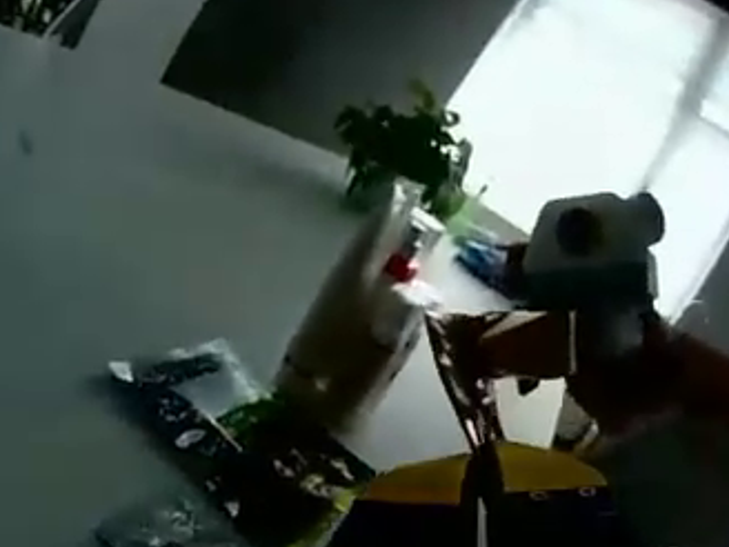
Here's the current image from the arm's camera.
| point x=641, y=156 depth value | 222 centimeters. |
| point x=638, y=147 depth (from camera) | 222 centimeters. |
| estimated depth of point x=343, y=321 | 33 centimeters. |
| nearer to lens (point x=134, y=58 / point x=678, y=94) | Point x=678, y=94. |
